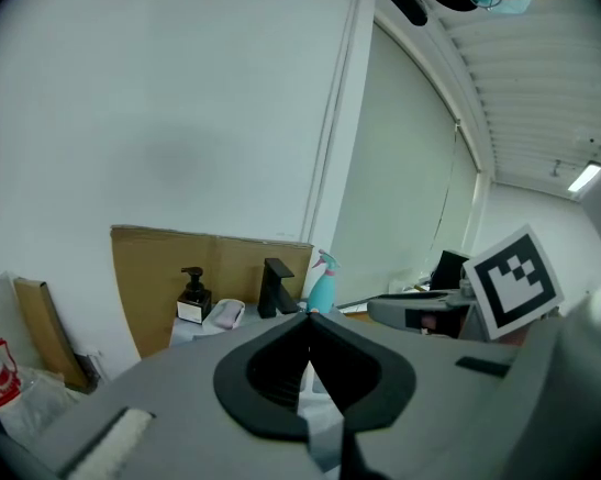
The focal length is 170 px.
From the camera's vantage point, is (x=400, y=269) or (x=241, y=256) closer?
(x=241, y=256)

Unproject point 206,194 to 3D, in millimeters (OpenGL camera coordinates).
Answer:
(-254, 119, -403)

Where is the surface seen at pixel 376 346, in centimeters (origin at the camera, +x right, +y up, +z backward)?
(3.4, -4.9, -6.5)

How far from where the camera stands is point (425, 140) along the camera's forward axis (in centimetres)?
103.1

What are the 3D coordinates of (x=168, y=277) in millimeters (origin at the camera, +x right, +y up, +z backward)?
(-369, -108, -393)

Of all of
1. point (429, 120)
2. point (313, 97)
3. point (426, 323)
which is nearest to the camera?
point (426, 323)

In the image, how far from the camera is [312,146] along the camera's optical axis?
1.621ft

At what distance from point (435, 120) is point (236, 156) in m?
1.782

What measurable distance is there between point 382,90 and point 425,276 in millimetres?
2065

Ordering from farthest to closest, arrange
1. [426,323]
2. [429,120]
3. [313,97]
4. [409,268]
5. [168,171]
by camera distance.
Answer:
[409,268], [429,120], [313,97], [168,171], [426,323]

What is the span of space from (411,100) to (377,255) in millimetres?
1194

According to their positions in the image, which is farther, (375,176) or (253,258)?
(375,176)

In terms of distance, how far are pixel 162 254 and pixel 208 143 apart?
1.048 feet

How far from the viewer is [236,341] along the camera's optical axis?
0.073 meters

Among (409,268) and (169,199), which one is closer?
(169,199)

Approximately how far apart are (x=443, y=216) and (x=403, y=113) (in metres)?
1.357

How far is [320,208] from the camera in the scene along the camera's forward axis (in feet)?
1.793

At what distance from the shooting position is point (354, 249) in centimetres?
97.0

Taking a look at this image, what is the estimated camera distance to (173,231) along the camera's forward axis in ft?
1.245

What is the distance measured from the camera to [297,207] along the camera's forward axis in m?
0.534

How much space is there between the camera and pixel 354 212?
87.8 cm

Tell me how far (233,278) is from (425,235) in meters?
1.761

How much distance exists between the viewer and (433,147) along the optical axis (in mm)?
1119
